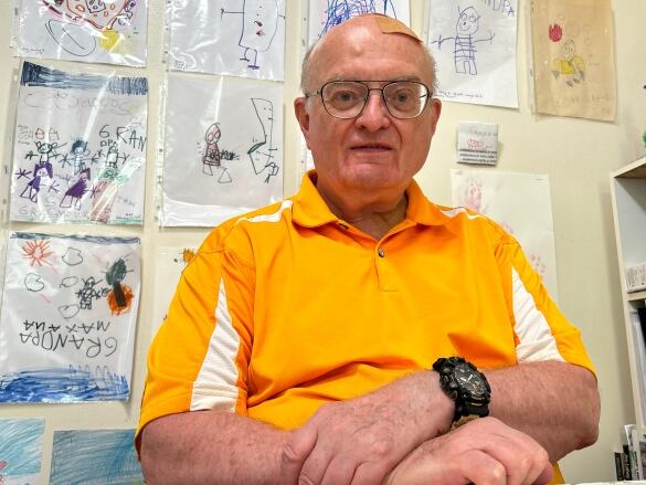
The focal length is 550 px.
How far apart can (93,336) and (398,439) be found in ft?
2.67

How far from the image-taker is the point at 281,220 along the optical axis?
3.07ft

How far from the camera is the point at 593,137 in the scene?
1465 millimetres

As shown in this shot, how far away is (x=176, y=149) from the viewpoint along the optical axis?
1.27 metres

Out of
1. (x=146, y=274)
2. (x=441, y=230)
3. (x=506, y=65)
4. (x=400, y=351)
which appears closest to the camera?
(x=400, y=351)

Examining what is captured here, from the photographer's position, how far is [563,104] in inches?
57.3

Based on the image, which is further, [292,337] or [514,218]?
[514,218]

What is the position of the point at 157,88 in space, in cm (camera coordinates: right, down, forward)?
(-38, -35, 129)

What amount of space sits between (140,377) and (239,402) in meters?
0.47

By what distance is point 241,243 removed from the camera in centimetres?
90

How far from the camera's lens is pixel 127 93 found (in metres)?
1.27

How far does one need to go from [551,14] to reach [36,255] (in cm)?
143

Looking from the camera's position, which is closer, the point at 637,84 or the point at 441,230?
the point at 441,230

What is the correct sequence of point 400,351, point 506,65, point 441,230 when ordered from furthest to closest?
point 506,65 > point 441,230 > point 400,351

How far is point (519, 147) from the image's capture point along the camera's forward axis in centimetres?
142

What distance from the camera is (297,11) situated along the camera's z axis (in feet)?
4.52

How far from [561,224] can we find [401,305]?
2.47 ft

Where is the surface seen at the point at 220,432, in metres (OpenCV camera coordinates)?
(-0.13, 0.24, 0.70)

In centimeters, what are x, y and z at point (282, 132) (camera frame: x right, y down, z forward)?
(-10, -26, 132)

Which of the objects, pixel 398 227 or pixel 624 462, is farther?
pixel 624 462

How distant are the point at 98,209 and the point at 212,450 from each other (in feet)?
2.34

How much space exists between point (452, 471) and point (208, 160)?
969mm

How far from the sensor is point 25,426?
1.13 metres
